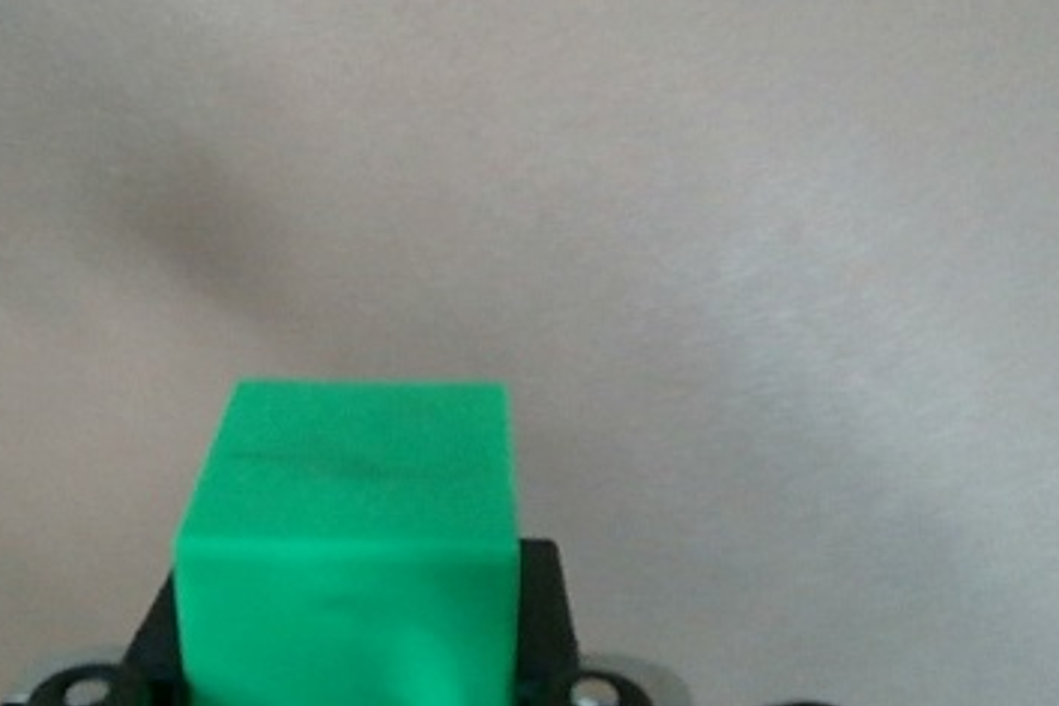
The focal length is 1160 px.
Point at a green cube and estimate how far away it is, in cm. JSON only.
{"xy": [351, 533], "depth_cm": 11.3}
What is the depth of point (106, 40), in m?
0.22
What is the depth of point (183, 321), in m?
0.23
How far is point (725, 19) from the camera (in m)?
0.23
